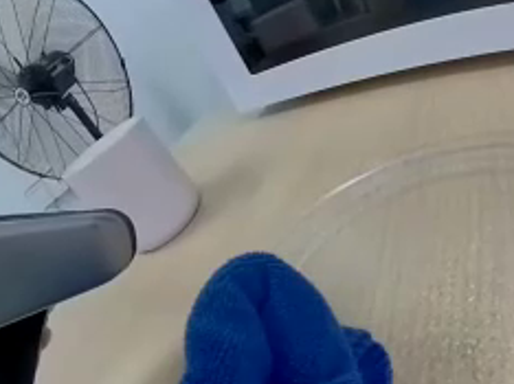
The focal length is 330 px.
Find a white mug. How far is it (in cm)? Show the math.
Location: (130, 174)
Edge pixels: (96, 144), (175, 235)
Size in the image = √((175 - 96)² + (235 - 144)²) = 121 px
True size ≈ 9.5 cm
Depth = focal length × true size / size in the image = 330 × 9.5 / 121 = 25.9 cm
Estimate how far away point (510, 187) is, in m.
0.15
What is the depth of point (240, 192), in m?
0.28
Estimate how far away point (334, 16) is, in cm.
26.4
